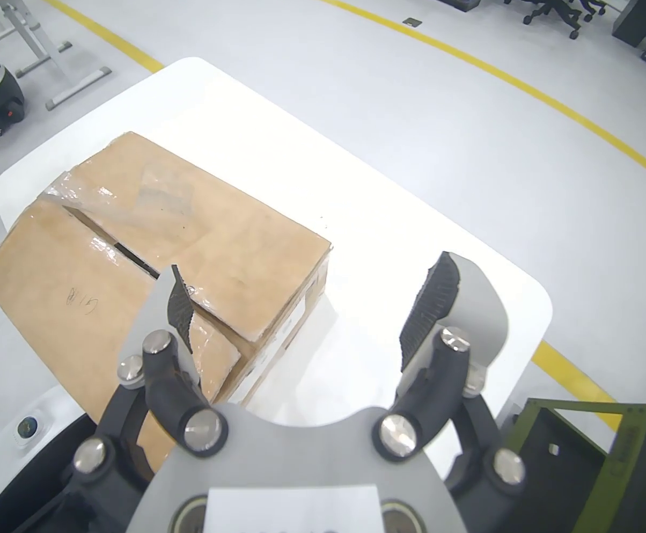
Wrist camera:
### what depth is the spot at pixel (442, 116) at
Answer in m.
1.44

### Depth to the spot at pixel (287, 91), please. Answer in m.
1.46

### How far does the spot at pixel (274, 129) lie from the point of view of this shot (m)?
0.53

### Could you check if the spot at pixel (217, 62) is closer to the camera than 0.79 m? Reply YES or NO.
NO.

### Please report the distance between the lens and the spot at pixel (346, 122). Answer in m.
1.39

